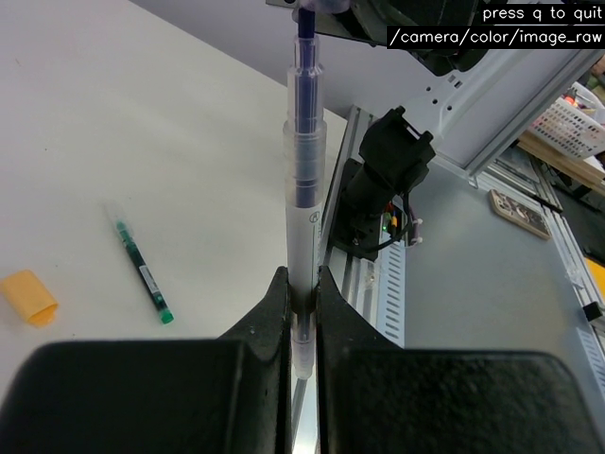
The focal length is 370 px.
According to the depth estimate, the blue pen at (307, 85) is 8.0 cm from the camera.
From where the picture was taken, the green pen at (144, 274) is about 33.8 cm away.
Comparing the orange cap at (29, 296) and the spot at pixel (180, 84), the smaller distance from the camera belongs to the orange cap at (29, 296).
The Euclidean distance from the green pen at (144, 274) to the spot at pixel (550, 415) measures 35.2 cm.
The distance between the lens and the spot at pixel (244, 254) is 41.2 cm.
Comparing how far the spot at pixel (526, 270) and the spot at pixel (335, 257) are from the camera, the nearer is the spot at pixel (335, 257).
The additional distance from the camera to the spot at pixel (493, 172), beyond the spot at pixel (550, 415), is 83.7 cm.
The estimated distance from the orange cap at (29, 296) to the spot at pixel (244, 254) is 19.6 cm.
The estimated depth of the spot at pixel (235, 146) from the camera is 52.1 cm.
